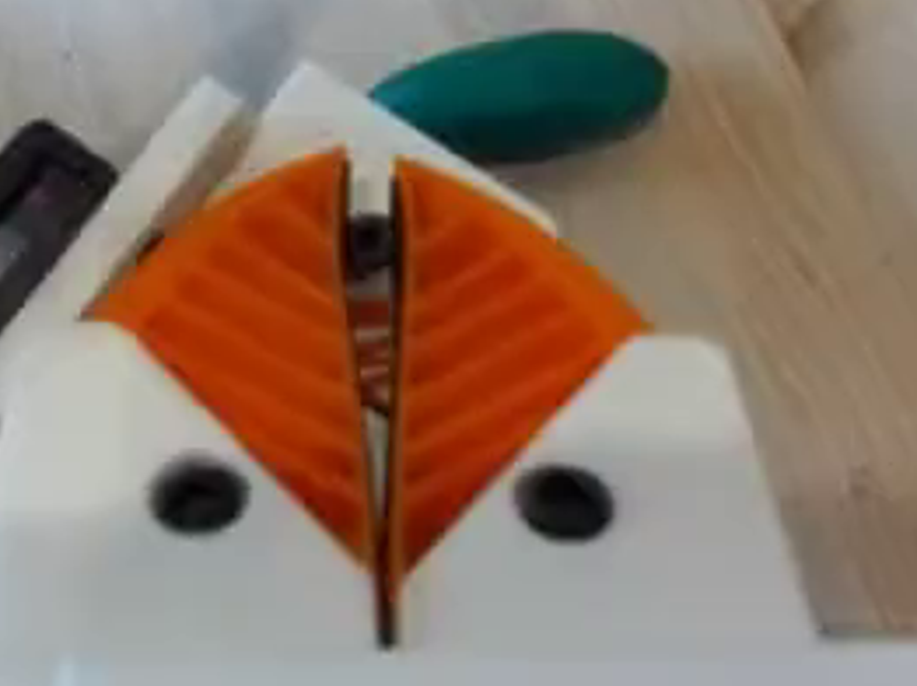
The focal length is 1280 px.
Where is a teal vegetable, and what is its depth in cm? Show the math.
Pixel: (530, 96)
Edges: (511, 41), (534, 157)
Span in pixels = sqrt((534 - 511)**2 + (157 - 41)**2) = 118 px
Actual span ~ 3.3 cm
Distance = focal length * actual span / span in pixels = 1280 * 3.3 / 118 = 35.8 cm
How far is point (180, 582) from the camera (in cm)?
10.8
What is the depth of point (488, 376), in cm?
13.4
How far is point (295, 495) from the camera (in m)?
0.12
